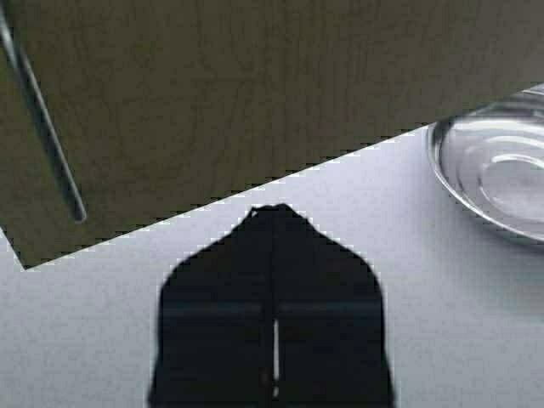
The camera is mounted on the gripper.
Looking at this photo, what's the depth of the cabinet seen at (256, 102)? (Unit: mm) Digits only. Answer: 304
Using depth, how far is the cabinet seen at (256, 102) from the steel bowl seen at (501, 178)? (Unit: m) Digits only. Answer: 0.564
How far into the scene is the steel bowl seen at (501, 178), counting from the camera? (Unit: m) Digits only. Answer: 0.771
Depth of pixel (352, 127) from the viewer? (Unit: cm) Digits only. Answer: 35.9
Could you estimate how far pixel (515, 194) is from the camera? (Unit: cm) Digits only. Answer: 75.4
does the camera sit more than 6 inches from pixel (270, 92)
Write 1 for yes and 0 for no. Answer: 1
